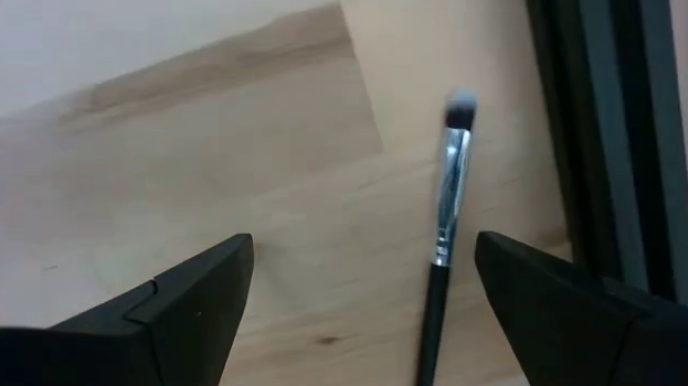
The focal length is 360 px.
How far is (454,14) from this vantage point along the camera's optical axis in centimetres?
10.0

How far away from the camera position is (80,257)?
0.381 feet

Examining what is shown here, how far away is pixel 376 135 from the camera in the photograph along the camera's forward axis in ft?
0.354

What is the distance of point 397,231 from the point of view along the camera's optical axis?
0.115m

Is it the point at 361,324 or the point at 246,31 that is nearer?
the point at 246,31

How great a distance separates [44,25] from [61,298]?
86mm

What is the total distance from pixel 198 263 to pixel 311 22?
7.1 centimetres

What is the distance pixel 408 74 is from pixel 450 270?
0.207ft

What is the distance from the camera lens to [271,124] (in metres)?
0.107

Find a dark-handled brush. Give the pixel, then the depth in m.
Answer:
[442,254], 0.115 m

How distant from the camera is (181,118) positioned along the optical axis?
0.106 meters

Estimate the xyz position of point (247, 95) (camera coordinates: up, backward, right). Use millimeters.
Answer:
(29, -105, -28)

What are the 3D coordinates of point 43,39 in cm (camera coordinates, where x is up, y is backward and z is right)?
(4.4, -10.1, -8.6)

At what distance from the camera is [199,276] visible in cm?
7.5

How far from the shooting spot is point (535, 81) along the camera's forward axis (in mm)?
104

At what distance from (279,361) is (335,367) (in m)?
0.019
